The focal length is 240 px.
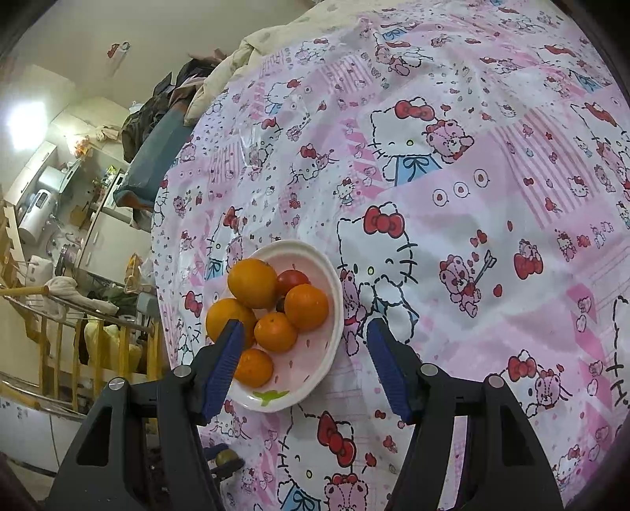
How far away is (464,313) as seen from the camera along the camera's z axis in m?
0.160

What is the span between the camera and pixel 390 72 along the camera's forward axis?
0.844 ft

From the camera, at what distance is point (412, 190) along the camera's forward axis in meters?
0.207

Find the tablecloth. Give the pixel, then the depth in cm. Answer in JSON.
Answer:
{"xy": [473, 197], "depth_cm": 16.5}

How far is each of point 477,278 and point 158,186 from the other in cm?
64.5

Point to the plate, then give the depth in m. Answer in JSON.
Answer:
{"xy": [331, 275], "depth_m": 0.229}

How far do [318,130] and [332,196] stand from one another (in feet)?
0.400

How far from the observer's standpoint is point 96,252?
5.769 feet

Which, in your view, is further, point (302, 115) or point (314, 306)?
point (302, 115)

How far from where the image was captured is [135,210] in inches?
28.99

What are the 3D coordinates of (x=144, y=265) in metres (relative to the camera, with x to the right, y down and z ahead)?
(-1.377, 0.026, 1.754)

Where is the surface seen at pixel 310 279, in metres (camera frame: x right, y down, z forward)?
(0.006, 0.018, 0.260)

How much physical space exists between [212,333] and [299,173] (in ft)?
0.767

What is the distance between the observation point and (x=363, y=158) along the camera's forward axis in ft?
0.867

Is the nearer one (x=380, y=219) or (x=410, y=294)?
(x=410, y=294)

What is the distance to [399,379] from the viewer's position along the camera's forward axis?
0.245ft

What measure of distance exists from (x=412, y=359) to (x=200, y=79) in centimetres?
109.5

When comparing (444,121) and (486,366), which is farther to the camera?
(444,121)

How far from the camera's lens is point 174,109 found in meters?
0.650
